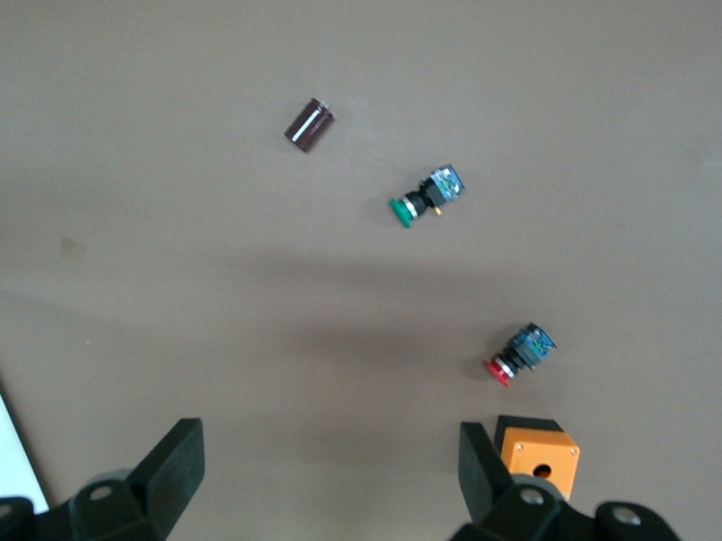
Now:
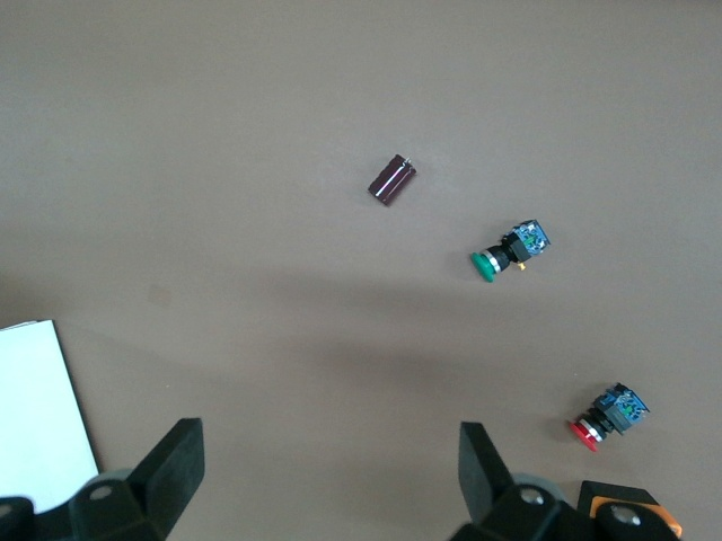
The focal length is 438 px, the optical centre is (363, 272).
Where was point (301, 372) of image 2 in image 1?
[225, 323]
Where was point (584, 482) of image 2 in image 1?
[500, 417]
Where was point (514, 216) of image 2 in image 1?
[431, 162]
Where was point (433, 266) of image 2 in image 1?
[353, 213]
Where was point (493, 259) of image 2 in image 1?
[410, 205]
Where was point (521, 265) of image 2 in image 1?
[437, 210]
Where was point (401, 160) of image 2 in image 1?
[316, 104]
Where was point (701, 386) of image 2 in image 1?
[602, 322]
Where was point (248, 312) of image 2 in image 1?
[168, 264]
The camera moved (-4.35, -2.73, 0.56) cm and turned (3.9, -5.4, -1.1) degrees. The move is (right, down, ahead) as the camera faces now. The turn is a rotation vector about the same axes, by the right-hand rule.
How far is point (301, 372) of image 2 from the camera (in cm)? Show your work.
In image 1: (225, 323)
Lens distortion: small
With the camera's turn undone = (225, 323) rotated by (-3.9, 5.4, 1.1) degrees = (267, 350)
Parallax in x = 267 - 301 = -34 px
Pixels from centre = 267 - 363 = -96 px
Depth = (focal length · move right - pixels from centre · move ahead) / parallax = (438 · (-4.35) - (-96) · 0.56) / (-34) = (-1905.3 - (-53.76)) / (-34) = -1851.54 / (-34) = 54.5 cm
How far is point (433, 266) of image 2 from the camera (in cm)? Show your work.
In image 1: (353, 213)
Lens distortion: small
With the camera's turn undone = (353, 213) rotated by (-3.9, 5.4, 1.1) degrees = (395, 243)
Parallax in x = 395 - 433 = -38 px
Pixels from centre = 395 - 363 = 32 px
Depth = (focal length · move right - pixels from centre · move ahead) / parallax = (438 · (-4.35) - 32 · 0.56) / (-38) = (-1905.3 - 17.92) / (-38) = -1923.22 / (-38) = 50.6 cm
